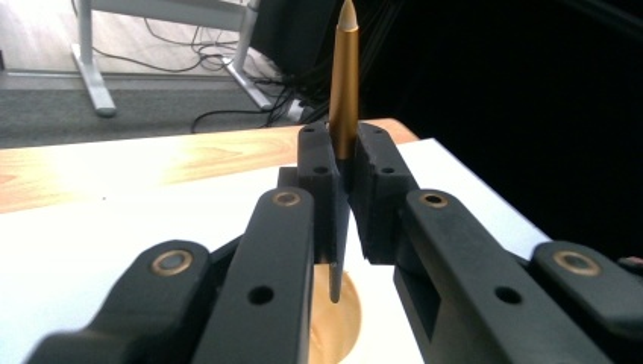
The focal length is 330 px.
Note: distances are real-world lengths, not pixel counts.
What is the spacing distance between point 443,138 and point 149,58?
162.3cm

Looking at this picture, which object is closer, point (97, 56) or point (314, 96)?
point (97, 56)

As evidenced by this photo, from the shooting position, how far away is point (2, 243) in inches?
8.91

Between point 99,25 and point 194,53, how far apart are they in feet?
1.692

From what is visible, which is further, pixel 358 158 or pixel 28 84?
pixel 28 84

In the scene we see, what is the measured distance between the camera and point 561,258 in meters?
0.062

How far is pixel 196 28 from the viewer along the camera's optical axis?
2325 mm

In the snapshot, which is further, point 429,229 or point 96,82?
point 96,82

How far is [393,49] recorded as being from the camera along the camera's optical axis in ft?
5.172

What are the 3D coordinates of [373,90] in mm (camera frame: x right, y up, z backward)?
(269, 476, -1699)

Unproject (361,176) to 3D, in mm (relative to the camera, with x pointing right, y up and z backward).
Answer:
(12, 2, -96)

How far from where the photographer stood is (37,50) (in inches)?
57.44

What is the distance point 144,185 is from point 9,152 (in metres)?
0.117

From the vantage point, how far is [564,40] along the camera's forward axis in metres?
1.139

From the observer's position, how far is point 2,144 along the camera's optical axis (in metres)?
1.064

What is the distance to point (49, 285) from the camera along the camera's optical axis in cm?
22.0

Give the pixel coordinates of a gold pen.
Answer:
(343, 84)

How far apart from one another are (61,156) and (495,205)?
0.633 metres
